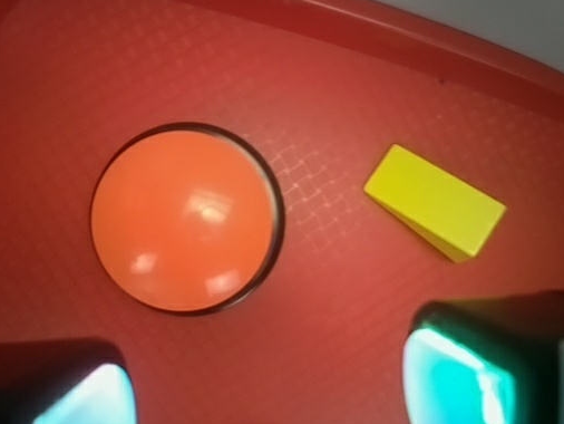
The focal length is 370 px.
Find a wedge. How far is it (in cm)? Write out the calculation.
Location: (437, 200)
Opposite edges: (378, 166), (487, 239)
Span in the image = √((487 - 378)² + (239 - 166)²) = 131 px
True span ≈ 6.3 cm
Distance from the camera = focal length · true span / span in the image = 370 · 6.3 / 131 = 17.8 cm
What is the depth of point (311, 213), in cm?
18.5
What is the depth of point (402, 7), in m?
0.19
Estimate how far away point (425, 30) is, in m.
0.18
